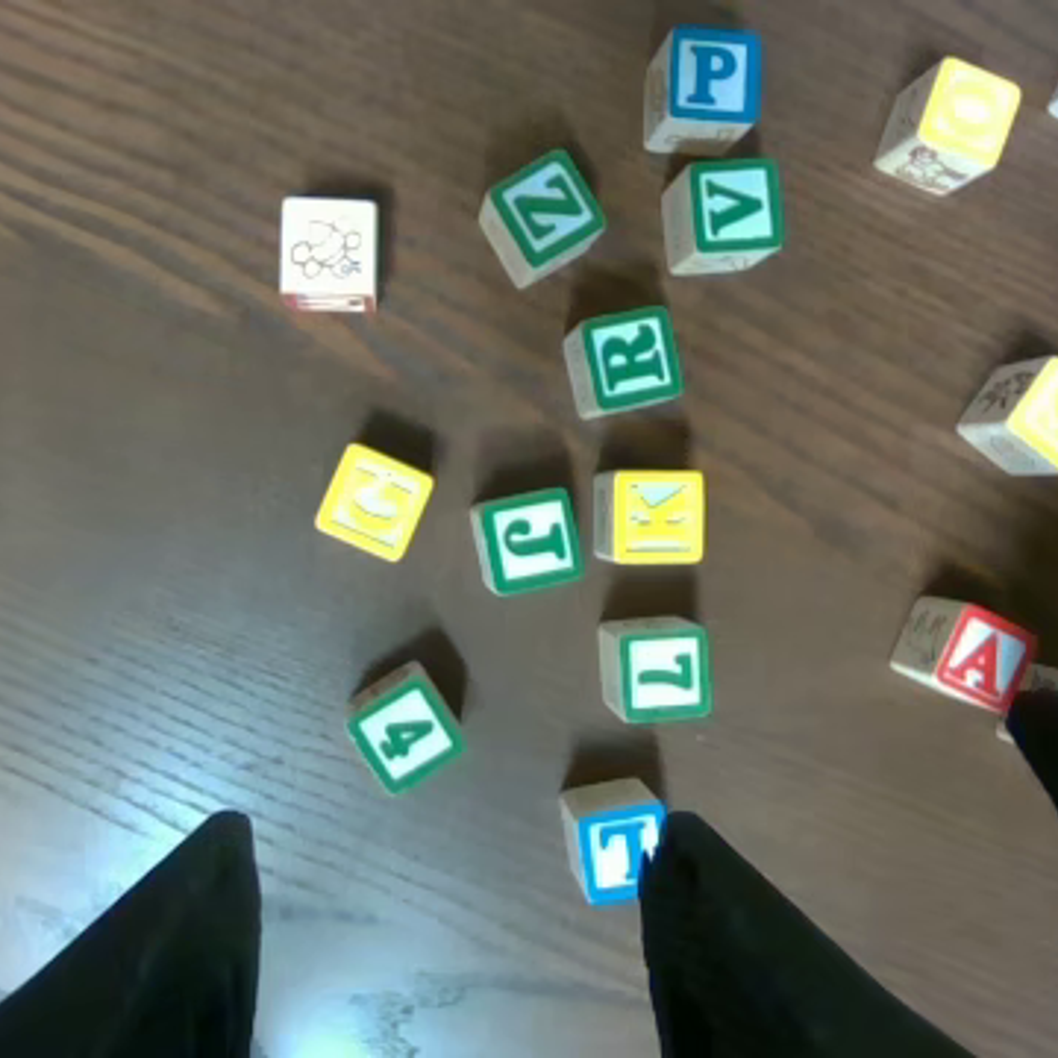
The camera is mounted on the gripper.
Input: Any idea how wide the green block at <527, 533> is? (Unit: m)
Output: 0.032 m.
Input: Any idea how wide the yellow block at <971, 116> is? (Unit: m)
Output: 0.029 m.
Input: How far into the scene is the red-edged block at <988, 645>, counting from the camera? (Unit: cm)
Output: 32.2 cm.
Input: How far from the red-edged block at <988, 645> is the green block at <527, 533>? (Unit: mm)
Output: 163 mm.
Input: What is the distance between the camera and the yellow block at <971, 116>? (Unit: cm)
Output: 31.6 cm.
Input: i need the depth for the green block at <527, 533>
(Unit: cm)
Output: 31.0 cm.
